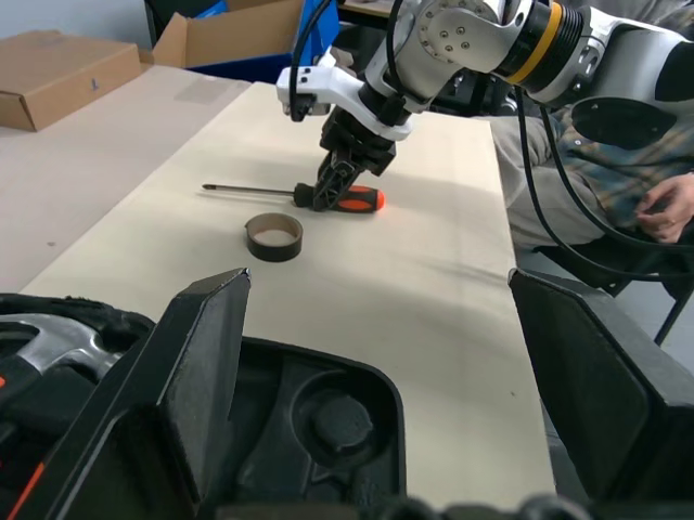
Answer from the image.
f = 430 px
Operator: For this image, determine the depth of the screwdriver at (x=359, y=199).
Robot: Its depth is about 427 mm.
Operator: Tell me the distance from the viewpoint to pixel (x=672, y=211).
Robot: Somewhere near 757 mm.
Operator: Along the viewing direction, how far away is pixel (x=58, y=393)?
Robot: It's roughly 227 mm from the lens.
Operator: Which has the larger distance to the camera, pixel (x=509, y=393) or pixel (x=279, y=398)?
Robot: Pixel (x=509, y=393) is the more distant one.
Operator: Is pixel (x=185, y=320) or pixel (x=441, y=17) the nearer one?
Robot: Pixel (x=185, y=320) is closer.
